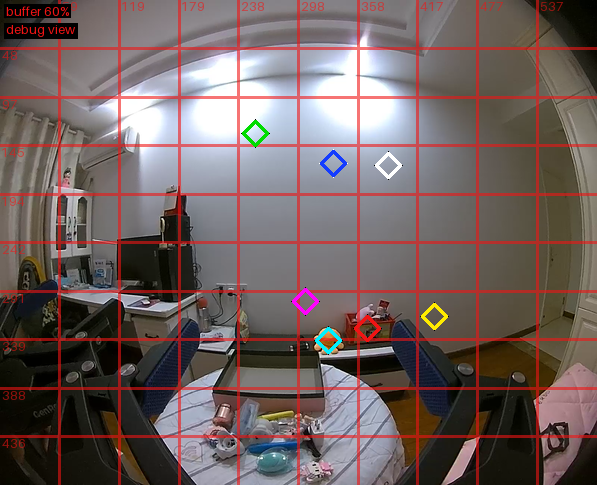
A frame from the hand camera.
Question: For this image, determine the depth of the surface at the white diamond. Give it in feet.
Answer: about 5.1 ft

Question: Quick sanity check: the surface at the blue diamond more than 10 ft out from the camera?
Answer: no

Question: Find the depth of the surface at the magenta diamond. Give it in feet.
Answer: about 5.4 ft

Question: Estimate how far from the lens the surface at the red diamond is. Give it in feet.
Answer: about 4.7 ft

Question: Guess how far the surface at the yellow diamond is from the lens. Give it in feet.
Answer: about 5.3 ft

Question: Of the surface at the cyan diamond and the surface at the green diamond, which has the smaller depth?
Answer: the surface at the cyan diamond

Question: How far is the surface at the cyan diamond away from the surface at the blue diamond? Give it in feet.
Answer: about 4.0 ft

